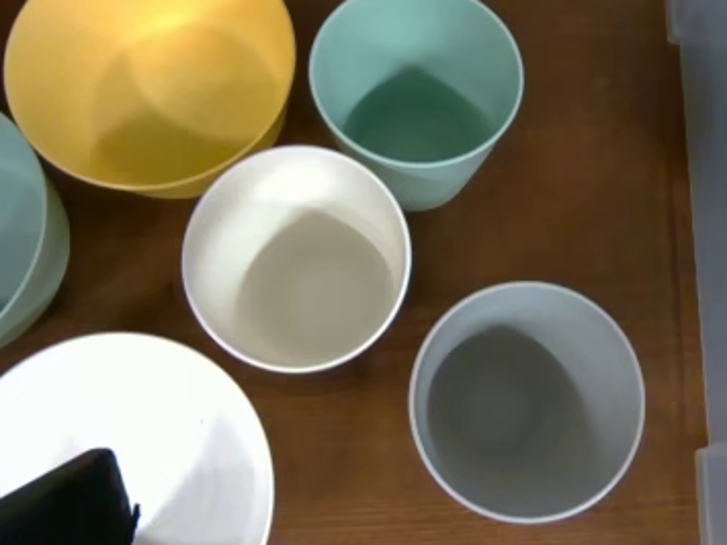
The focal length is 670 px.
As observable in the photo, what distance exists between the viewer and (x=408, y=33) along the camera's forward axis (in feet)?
0.90

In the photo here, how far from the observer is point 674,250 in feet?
0.99

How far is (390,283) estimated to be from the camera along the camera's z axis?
0.916 ft

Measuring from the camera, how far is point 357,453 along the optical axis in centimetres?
29.2

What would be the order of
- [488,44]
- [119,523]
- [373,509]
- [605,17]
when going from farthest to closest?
[605,17] → [373,509] → [488,44] → [119,523]

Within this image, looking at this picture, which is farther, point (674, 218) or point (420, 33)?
point (674, 218)

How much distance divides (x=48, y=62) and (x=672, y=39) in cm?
30.2

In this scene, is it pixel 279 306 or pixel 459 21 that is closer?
pixel 459 21

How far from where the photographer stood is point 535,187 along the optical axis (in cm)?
31.4

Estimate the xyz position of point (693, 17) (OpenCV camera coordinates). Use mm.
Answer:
(159, -124, 299)

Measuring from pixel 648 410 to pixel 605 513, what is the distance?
0.05 metres

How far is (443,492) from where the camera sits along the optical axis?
0.28 m

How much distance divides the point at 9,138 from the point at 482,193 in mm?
207

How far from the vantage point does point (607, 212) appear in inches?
12.17

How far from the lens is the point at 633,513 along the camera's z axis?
277 mm

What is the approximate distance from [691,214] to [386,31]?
17.0cm

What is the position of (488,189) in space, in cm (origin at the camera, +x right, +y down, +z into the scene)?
(6.1, -4.0, 31.6)

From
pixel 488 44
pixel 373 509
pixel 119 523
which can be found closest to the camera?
pixel 119 523

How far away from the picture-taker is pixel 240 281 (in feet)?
0.93

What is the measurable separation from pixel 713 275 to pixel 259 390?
211 millimetres

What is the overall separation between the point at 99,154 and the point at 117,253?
47mm

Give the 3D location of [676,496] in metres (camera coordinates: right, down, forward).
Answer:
(0.137, 0.098, 0.277)

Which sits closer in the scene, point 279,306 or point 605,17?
point 279,306
